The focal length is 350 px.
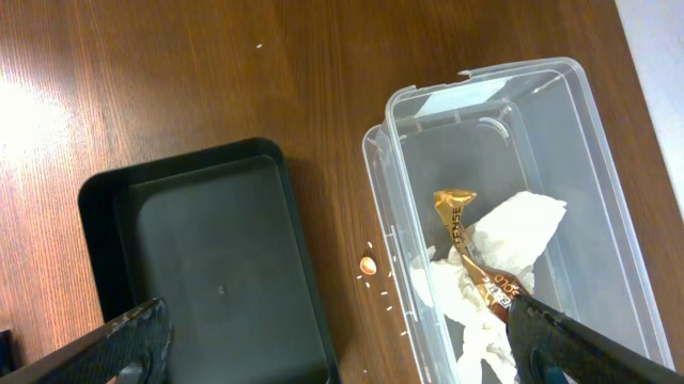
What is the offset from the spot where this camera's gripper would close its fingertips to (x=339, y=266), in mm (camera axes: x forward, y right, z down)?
(274, -3, 44)

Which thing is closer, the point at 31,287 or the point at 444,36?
the point at 31,287

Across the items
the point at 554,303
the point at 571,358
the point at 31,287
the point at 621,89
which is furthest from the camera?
the point at 621,89

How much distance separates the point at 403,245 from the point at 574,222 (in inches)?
7.02

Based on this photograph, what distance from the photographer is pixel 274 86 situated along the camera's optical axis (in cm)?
37.9

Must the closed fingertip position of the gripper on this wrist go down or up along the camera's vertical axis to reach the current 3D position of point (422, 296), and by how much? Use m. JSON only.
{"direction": "down", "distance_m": 0.072}

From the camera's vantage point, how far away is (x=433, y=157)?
393 mm

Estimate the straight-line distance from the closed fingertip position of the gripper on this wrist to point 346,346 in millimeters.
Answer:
295

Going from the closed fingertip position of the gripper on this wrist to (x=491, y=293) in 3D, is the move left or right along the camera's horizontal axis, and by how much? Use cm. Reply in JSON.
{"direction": "right", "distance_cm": 14.6}

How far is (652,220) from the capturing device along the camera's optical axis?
0.422m

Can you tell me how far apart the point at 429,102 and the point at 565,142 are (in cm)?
14.5

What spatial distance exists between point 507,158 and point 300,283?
275mm

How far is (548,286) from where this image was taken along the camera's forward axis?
1.287 feet

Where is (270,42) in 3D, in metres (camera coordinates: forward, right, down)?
(0.384, -0.080, -0.168)

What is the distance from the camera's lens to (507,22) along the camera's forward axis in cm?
42.5

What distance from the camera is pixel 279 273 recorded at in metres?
0.358

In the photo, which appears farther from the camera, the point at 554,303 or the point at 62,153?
the point at 554,303

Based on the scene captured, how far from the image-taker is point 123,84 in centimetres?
35.9

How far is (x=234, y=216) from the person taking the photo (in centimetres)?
35.8

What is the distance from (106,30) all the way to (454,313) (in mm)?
472

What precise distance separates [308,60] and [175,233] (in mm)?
233

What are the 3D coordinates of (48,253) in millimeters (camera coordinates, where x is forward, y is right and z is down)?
(335, -287, 59)

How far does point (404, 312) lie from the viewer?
0.371m

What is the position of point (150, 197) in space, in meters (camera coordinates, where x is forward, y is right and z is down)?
(0.349, -0.195, 0.005)

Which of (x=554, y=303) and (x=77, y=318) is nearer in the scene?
(x=77, y=318)

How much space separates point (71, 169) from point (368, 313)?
33.6 centimetres

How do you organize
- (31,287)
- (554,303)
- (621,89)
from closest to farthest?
(31,287) → (554,303) → (621,89)
